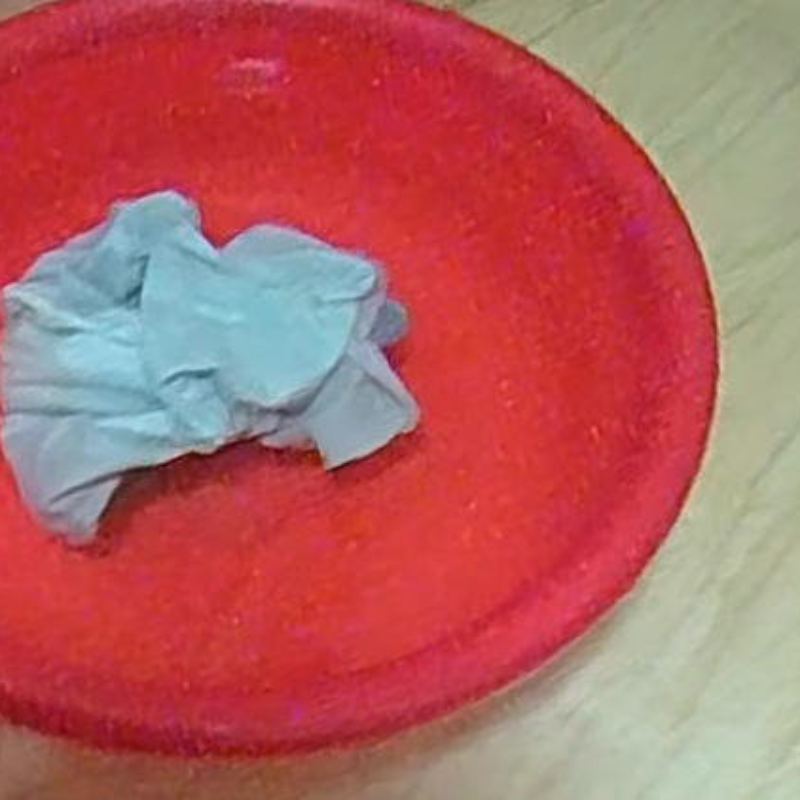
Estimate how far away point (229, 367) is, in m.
0.58
